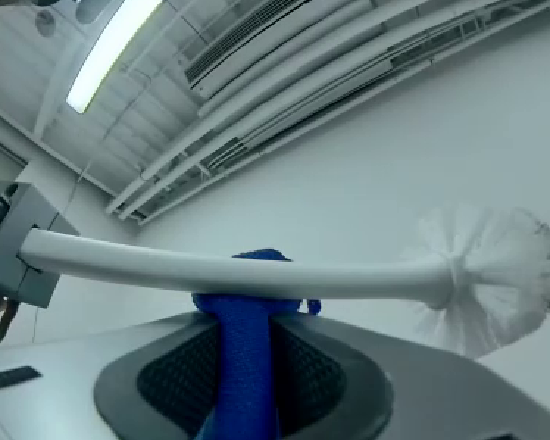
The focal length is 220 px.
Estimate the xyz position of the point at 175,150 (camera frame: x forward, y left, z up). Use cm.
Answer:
(163.5, 80.3, 55.7)

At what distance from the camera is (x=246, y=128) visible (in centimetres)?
153.3

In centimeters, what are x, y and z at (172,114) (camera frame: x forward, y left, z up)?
(172.9, 91.0, 94.8)

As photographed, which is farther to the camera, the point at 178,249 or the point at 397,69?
the point at 178,249

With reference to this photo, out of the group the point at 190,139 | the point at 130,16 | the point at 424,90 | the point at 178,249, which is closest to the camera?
the point at 130,16

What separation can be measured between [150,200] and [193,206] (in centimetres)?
91.1

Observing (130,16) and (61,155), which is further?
(61,155)

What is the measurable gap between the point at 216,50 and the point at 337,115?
90.7 cm

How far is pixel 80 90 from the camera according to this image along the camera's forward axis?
1121 millimetres

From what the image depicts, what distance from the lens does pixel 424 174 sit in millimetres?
940

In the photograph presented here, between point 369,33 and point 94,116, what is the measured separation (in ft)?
7.94

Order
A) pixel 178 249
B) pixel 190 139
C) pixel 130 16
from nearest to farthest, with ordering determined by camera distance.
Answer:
pixel 130 16 → pixel 190 139 → pixel 178 249

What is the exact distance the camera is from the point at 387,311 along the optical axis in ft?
2.57

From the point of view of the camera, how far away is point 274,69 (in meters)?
1.19

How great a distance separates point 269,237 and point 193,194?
1236 mm

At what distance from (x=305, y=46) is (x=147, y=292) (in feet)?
7.50

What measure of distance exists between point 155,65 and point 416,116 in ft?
6.17

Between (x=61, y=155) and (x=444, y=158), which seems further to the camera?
(x=61, y=155)

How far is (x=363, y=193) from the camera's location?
3.595 ft

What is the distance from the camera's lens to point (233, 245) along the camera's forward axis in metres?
1.47

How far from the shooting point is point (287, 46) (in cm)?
112.9

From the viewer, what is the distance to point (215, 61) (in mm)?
1181

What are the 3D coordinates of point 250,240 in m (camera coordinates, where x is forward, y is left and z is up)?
(1.394, 0.152, -0.131)
